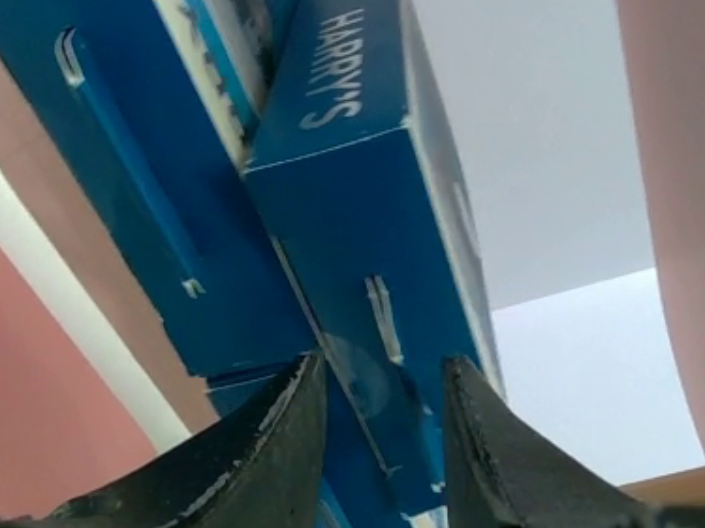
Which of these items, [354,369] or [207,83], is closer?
[207,83]

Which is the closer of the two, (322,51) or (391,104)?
(391,104)

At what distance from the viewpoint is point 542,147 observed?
0.650m

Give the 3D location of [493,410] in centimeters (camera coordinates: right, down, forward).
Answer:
(2.1, 2.1, 10.7)

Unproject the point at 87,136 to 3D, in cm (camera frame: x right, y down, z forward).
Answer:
(-5.1, -2.5, 14.8)

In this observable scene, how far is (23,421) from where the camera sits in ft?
1.200

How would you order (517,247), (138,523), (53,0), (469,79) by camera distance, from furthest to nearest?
1. (517,247)
2. (469,79)
3. (53,0)
4. (138,523)

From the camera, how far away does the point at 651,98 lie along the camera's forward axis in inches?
11.45

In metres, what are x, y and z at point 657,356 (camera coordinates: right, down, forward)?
(0.338, 0.102, 0.792)

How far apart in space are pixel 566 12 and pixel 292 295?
440mm

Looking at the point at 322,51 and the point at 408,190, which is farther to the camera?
the point at 322,51

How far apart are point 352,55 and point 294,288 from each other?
2.45 inches

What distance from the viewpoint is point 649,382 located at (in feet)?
2.564

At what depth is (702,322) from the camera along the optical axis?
1.014 feet

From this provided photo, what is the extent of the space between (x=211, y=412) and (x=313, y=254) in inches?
2.28

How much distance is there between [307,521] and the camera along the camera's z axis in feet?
0.386

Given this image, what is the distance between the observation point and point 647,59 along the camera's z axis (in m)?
0.280

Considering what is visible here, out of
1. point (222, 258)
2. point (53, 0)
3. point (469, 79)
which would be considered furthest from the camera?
point (469, 79)

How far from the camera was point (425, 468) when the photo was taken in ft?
0.633

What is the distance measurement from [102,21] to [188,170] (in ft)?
0.101

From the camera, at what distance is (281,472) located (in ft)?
0.321

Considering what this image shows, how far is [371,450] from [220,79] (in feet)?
0.324
